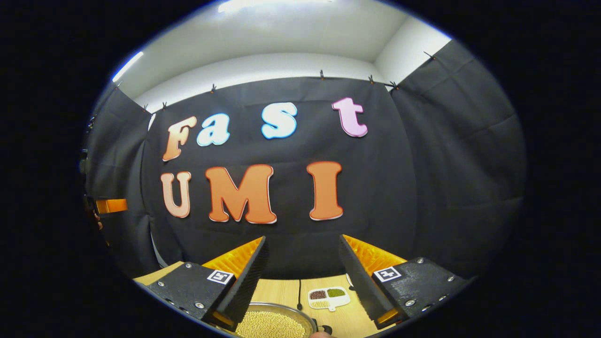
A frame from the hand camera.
- camera to pixel (395, 242) distance pls
In m, please. Tell me briefly.
- Along the camera's viewing axis, pixel (395, 242) is 0.578m out.
- Does pixel (295, 126) sit beyond the 1m mark from the camera?
- no
- Find the depth of pixel (298, 73). In m, please. Tell me briefly.
- In camera coordinates, pixel (298, 73) has a depth of 1.256m.
- Which is closer to the camera if you compare pixel (235, 205) and pixel (223, 259)? Tell me briefly.
- Between pixel (235, 205) and pixel (223, 259), the lens is nearest to pixel (223, 259).
- For the log: distance between pixel (295, 126) and pixel (322, 158)? In m, please. Tell me briefly.
- distance from pixel (295, 126) to pixel (322, 158) is roughly 0.202m
